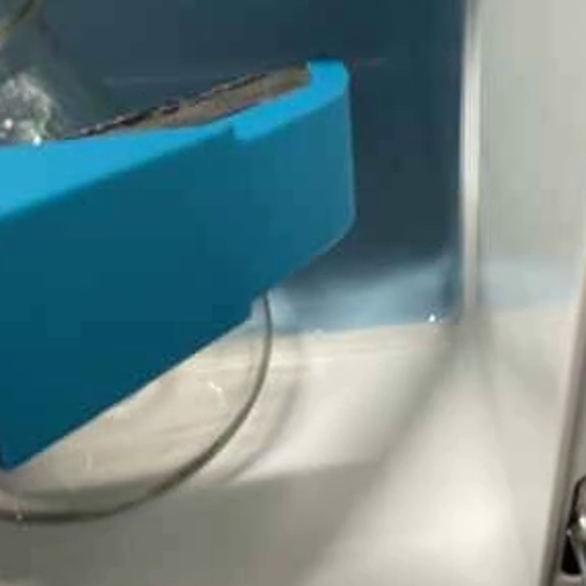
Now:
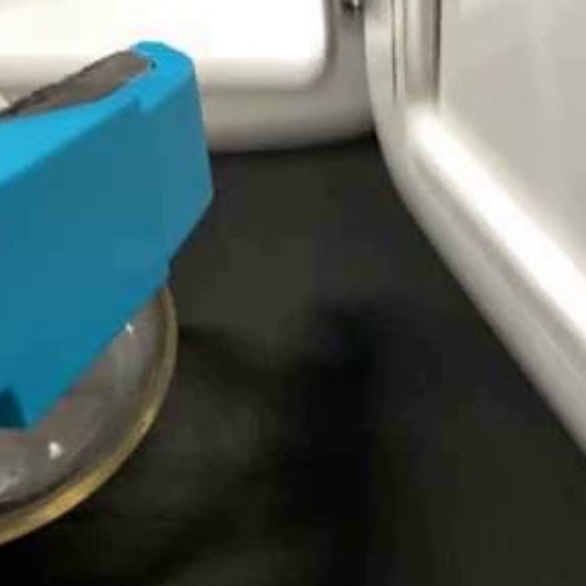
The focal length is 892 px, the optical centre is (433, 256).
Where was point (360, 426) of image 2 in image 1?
out of view
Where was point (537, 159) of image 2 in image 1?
out of view
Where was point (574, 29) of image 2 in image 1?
out of view
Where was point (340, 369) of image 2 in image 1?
out of view
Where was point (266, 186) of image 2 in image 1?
out of view
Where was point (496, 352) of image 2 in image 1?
out of view
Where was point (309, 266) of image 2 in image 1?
out of view
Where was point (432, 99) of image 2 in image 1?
out of view
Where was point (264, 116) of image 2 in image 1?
out of view
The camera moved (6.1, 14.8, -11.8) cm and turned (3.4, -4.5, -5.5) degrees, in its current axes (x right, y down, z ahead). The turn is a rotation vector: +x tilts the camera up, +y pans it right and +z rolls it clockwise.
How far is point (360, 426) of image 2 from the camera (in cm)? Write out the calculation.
Match in image 1: out of view, so can't triangulate
Depth ≈ 22.5 cm
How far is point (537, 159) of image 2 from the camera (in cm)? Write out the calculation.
Match in image 1: out of view, so can't triangulate
Depth ≈ 20.5 cm
